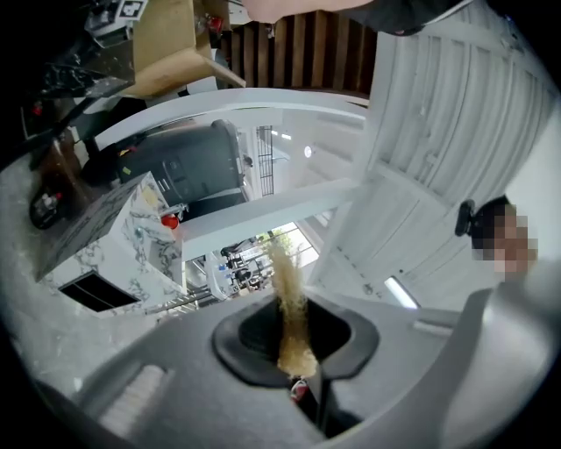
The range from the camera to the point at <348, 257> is 8.7 feet.
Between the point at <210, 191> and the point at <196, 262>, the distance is 2.9 feet.
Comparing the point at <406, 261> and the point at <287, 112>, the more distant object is the point at <287, 112>.
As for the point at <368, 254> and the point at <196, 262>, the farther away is the point at <368, 254>.
